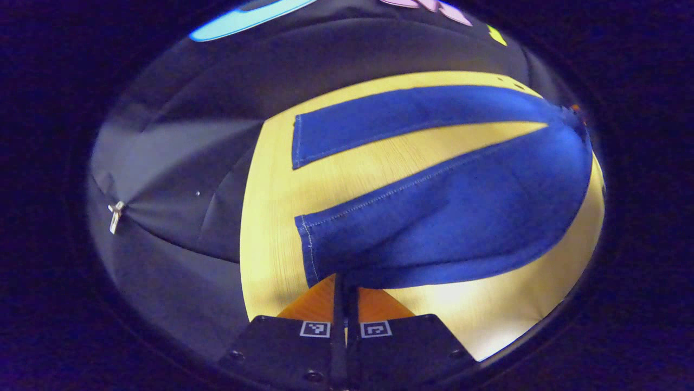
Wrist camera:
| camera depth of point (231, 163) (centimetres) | 49 |
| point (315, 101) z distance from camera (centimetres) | 43 |
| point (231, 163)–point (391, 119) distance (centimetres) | 52 |
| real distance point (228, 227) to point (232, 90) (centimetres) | 43 |
